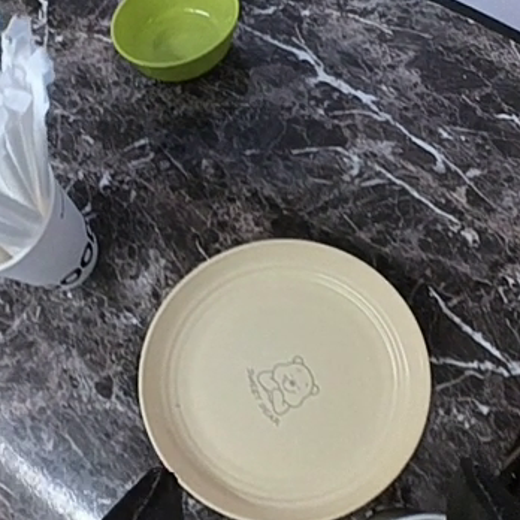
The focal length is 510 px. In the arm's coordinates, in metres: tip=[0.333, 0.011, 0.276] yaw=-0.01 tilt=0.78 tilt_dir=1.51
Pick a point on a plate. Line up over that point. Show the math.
Plate: at (287, 378)
Spot straight below the gripper: (300, 432)
Gap right in the picture: about -0.009 m
Gap up in the picture: about 0.038 m
Picture right, in the arm's axes = (cos(yaw), sin(yaw)) = (cos(-0.01), sin(-0.01)) = (1.000, -0.010)
Picture up, in the arm's axes = (-sin(yaw), cos(yaw)) = (0.010, 1.000)
Move = gap right * picture right + gap up * picture up = -0.009 * (1.000, -0.010) + 0.038 * (0.010, 1.000) = (-0.009, 0.038) m
Target = tip + move = (0.333, 0.011) + (-0.009, 0.038) = (0.324, 0.049) m
Distance to move = sqrt((-0.009)^2 + 0.038^2) = 0.039 m
Lined up to begin with (within 0.02 m)? 0.039 >= 0.02, so no
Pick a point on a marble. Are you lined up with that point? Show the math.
Marble: at (369, 124)
Spot straight below the gripper: (300, 432)
Gap right in the picture: about 0.057 m
Gap up in the picture: about 0.247 m
Picture right, in the arm's axes = (cos(yaw), sin(yaw)) = (cos(-0.01), sin(-0.01)) = (1.000, -0.010)
Picture up, in the arm's axes = (-sin(yaw), cos(yaw)) = (0.010, 1.000)
Move = gap right * picture right + gap up * picture up = 0.057 * (1.000, -0.010) + 0.247 * (0.010, 1.000) = (0.059, 0.246) m
Target = tip + move = (0.333, 0.011) + (0.059, 0.246) = (0.392, 0.257) m
Distance to move = sqrt(0.059^2 + 0.246^2) = 0.253 m
Lined up (within 0.02 m)? 0.253 >= 0.02, so no
